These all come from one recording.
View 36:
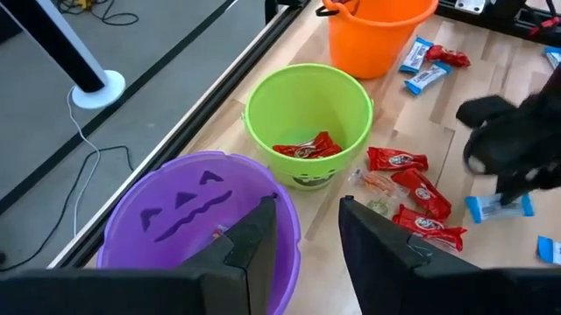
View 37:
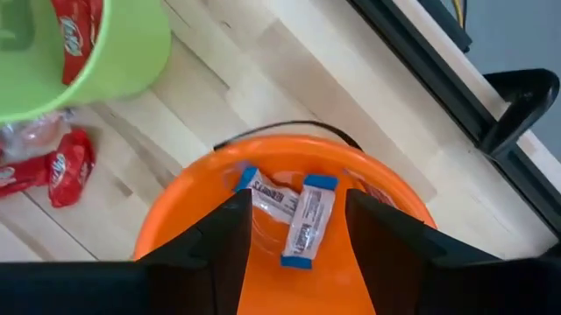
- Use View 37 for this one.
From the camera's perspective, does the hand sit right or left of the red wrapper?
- right
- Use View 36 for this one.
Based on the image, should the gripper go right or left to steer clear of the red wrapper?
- left
